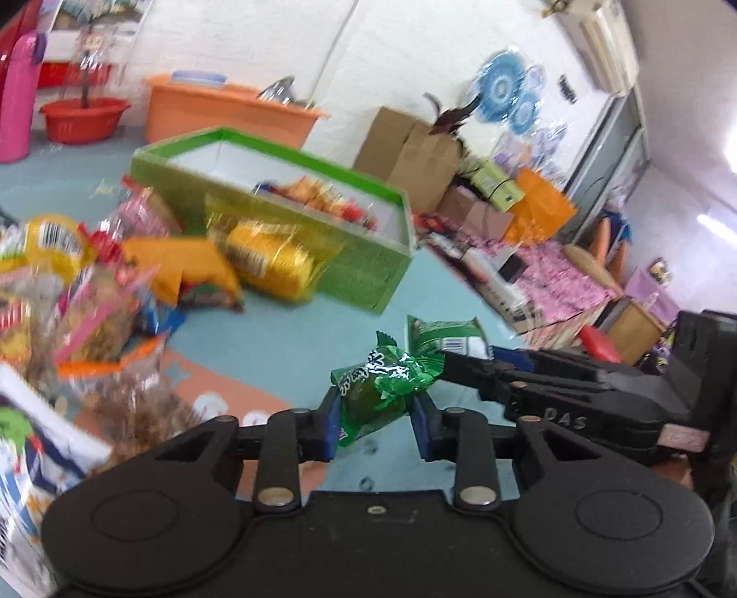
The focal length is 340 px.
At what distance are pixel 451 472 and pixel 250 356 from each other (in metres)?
0.153

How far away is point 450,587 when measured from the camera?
3.8 centimetres

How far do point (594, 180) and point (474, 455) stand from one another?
8.879 ft

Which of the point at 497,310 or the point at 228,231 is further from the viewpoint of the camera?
the point at 497,310

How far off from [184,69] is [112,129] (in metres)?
0.204

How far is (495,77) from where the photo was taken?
930mm

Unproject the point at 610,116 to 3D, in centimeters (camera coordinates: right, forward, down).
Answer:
(148.0, 153.0, -126.5)

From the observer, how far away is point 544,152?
4.666 ft

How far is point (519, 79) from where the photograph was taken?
98.9cm

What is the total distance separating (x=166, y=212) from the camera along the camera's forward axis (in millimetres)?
226

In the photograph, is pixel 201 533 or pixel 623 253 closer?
pixel 201 533

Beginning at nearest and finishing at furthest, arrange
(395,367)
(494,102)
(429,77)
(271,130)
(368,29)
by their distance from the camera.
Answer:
(395,367) → (271,130) → (368,29) → (429,77) → (494,102)

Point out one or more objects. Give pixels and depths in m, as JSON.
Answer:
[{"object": "teal table", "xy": [295, 340], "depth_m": 0.245}, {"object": "shiny green candy pack", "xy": [384, 391], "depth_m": 0.131}]

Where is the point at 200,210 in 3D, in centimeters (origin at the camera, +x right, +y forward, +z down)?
(-15.1, 25.5, -8.9)

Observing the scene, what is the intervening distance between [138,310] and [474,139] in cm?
124.3

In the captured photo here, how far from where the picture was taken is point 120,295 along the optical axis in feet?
0.463

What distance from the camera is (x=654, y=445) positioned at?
116mm

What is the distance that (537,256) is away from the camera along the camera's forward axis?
1.286 metres
